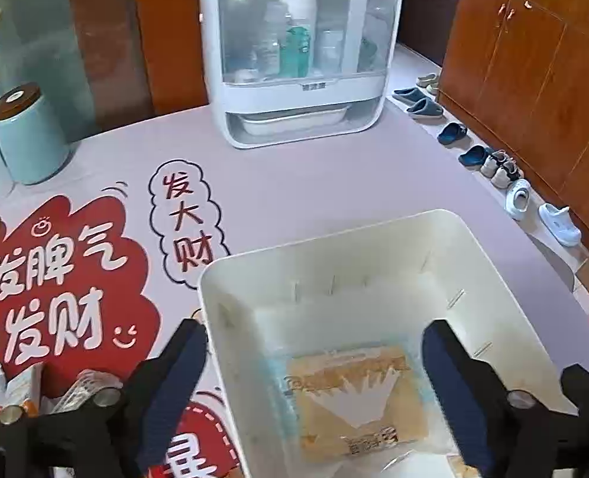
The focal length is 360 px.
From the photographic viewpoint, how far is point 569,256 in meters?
1.322

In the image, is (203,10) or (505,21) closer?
(203,10)

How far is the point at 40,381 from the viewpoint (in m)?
0.270

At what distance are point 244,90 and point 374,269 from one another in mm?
265

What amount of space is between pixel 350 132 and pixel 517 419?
0.523 m

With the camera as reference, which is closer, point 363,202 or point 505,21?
point 363,202

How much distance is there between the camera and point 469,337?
1.079ft

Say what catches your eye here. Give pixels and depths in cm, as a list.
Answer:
- teal canister (29,139): 41.1 cm
- red printed mat (47,281): 36.0 cm
- flat tan snack packet (354,405): 26.5 cm
- white plastic bin (218,281): 29.2 cm
- white dish cabinet (301,33): 42.3 cm

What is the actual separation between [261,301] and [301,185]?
190 millimetres

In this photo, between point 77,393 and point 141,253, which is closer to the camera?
point 77,393

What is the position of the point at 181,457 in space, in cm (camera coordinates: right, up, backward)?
(-9.7, -18.5, -25.9)

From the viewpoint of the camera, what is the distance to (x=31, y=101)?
1.284ft

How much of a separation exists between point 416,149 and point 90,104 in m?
0.572

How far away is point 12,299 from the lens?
13.31 inches

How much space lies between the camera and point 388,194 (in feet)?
1.521

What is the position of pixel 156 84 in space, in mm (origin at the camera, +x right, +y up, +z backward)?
(-241, 264, -556)

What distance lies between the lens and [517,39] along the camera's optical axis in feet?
4.444

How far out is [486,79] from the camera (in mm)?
1648
